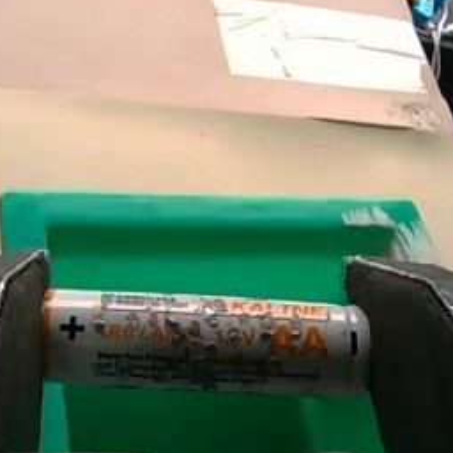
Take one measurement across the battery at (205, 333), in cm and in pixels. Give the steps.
True size ≈ 1.3 cm
Endpoints: (203, 389), (208, 297)
Size in the image = √((208 − 203)² + (389 − 297)²) = 92 px
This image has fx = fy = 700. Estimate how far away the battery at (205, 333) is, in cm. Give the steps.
Depth = focal length × true size ÷ size in the image = 700 × 1.3 ÷ 92 = 9.9 cm
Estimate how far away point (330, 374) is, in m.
0.10
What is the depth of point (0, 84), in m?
0.26
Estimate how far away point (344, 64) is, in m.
0.34
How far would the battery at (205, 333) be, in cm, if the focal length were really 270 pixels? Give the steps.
Depth = focal length × true size ÷ size in the image = 270 × 1.3 ÷ 92 = 3.8 cm
